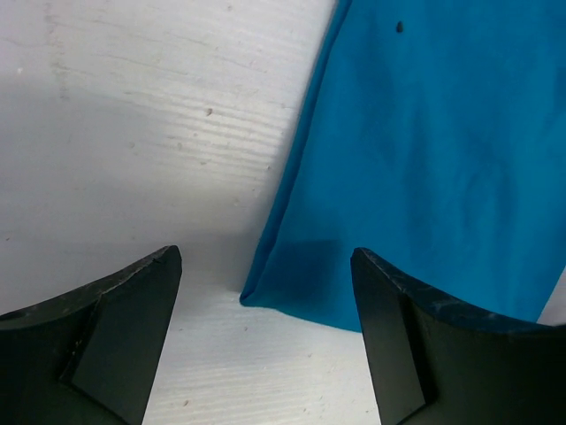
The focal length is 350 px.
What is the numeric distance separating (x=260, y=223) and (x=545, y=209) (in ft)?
0.647

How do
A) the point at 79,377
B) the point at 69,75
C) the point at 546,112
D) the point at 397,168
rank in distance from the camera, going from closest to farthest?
the point at 79,377, the point at 69,75, the point at 397,168, the point at 546,112

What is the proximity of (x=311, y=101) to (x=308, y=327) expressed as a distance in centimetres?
11.6

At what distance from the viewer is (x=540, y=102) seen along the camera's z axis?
0.684 ft

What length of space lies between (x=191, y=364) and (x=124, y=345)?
77 millimetres

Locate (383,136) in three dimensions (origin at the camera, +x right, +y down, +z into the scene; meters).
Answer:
(0.054, -0.040, 0.174)

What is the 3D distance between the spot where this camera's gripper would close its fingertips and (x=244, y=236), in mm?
17

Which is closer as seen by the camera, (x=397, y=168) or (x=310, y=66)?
(x=310, y=66)

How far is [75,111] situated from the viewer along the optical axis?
0.127 metres

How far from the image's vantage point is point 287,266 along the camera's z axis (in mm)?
170

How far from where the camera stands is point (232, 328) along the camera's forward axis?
0.170 metres

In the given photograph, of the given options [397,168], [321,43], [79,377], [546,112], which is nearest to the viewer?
[79,377]

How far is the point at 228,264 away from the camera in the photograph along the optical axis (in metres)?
0.162

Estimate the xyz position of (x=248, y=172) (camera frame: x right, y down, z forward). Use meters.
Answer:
(-0.012, -0.020, 0.157)

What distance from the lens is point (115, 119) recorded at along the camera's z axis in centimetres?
13.3

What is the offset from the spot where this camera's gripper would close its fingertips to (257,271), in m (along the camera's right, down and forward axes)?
(-0.004, 0.010, 0.017)

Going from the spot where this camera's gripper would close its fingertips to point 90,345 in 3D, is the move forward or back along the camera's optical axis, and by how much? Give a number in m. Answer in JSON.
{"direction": "back", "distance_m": 0.069}

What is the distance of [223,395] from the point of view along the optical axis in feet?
0.576

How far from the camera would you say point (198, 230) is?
15.4 cm

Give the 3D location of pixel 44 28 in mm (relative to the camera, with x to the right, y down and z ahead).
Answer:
(-80, -65, 119)

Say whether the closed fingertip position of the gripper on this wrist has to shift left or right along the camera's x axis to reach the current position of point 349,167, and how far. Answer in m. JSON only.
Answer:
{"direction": "right", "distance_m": 0.042}

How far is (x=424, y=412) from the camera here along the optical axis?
0.079 m

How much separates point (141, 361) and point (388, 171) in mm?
141

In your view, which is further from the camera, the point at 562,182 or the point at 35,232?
the point at 562,182

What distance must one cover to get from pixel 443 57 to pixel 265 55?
0.094m

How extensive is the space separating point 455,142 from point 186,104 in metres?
0.144

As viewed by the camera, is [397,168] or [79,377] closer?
[79,377]
